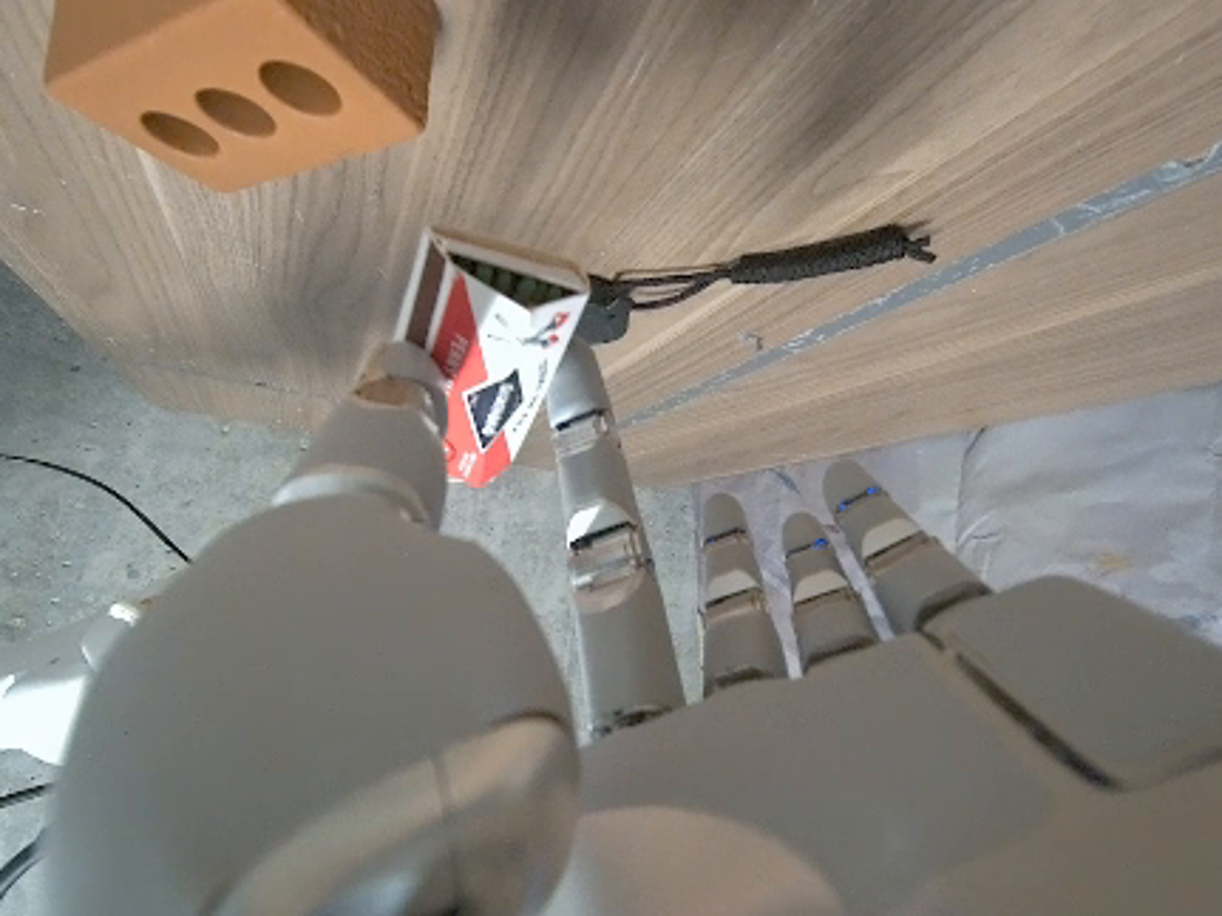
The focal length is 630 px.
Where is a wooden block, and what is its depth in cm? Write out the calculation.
Pixel: (239, 72)
Endpoints: (52, 96), (426, 96)
Size in the image = 426 - 52 = 374 px
Physical size ~ 11.0 cm
Distance = focal length * physical size / size in the image = 630 * 11.0 / 374 = 18.5 cm
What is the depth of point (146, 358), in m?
0.59
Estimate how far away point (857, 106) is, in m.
0.22
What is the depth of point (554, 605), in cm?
101.6
